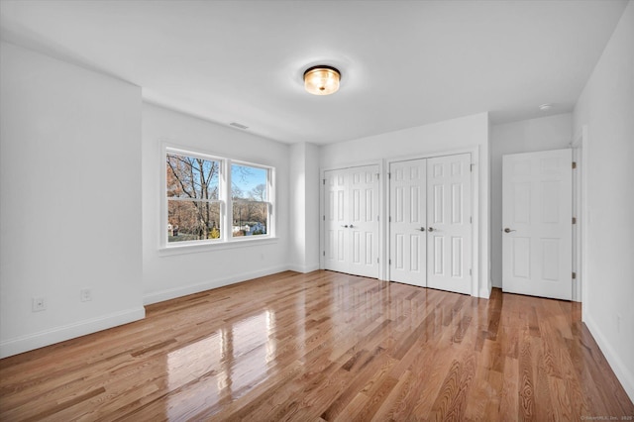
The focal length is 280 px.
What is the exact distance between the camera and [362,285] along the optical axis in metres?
4.55

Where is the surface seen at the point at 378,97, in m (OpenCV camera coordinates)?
(0.74, -1.36, 3.37)

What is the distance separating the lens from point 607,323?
7.54ft

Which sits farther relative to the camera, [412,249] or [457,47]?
[412,249]

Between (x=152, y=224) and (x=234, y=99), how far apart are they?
1.95 meters

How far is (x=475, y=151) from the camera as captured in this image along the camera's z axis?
13.1ft

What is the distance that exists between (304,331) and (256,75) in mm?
2616

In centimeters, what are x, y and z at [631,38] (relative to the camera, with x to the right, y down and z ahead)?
(206, -113, 184)

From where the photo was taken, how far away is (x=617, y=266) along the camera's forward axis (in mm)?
2090

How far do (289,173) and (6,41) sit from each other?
4.05 metres

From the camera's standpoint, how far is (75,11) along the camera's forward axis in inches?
76.5

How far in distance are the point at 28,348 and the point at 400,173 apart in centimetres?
488

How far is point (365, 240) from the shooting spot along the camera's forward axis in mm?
5191

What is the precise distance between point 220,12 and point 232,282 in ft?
12.5

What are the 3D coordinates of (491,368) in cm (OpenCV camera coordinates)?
(134, 120, 215)

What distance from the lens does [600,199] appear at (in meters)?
2.45

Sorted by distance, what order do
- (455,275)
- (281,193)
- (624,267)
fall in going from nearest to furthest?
(624,267), (455,275), (281,193)

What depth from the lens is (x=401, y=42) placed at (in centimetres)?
226

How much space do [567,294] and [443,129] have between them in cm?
280

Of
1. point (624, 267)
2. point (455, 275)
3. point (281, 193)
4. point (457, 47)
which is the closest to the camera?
point (624, 267)

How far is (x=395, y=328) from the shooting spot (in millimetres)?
2875

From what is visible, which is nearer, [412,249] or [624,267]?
[624,267]

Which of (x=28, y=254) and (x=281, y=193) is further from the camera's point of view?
(x=281, y=193)
